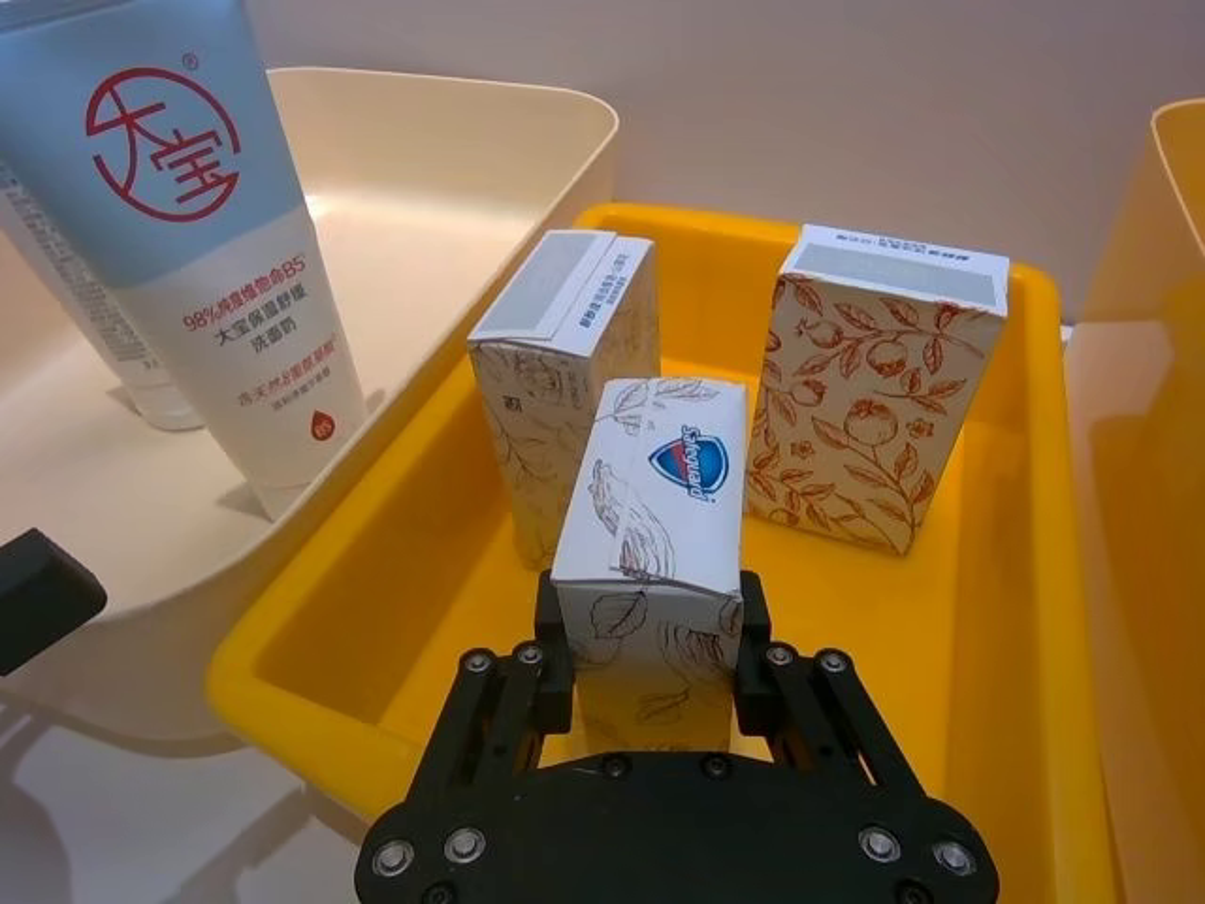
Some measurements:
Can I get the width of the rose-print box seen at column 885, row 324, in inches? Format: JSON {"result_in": 2.4}
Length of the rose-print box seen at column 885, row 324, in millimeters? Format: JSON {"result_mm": 103}
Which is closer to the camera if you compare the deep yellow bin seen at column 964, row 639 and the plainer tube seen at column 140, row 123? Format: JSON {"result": "plainer tube"}
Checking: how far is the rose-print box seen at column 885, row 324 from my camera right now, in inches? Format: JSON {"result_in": 8.2}
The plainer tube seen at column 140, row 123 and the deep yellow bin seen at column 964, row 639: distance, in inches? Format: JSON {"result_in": 10.7}
